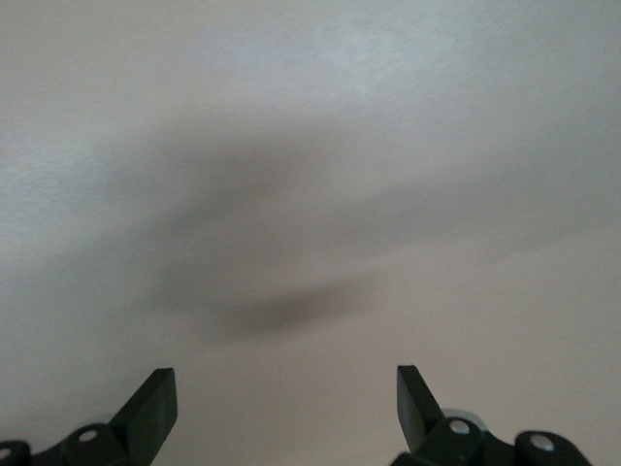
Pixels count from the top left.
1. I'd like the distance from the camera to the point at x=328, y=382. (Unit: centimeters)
approx. 27.4 cm
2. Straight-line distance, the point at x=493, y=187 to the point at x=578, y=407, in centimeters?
approx. 19.7 cm
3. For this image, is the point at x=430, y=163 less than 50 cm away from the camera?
yes
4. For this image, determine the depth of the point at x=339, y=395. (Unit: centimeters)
approx. 27.7 cm
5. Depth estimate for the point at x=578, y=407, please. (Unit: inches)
approx. 11.4 in
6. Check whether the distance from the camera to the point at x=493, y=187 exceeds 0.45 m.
no
